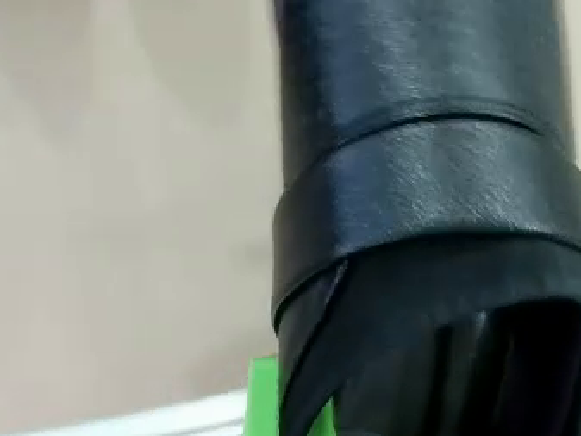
what depth is the tan table at (43, 197) at

About 39.2 cm.

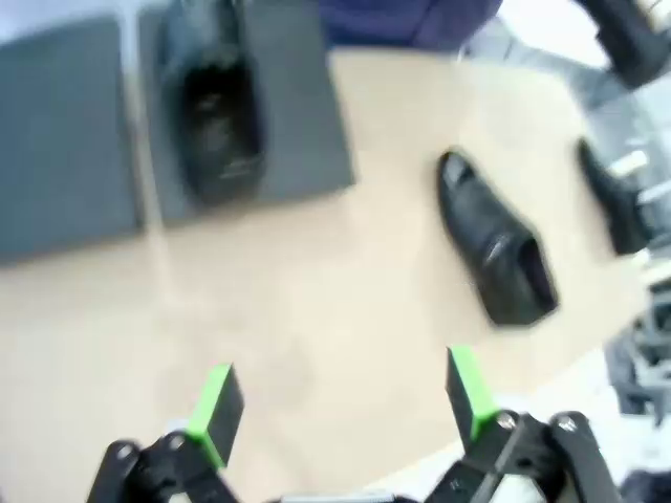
what depth is the stand at (63, 137) at

About 28.4 cm.

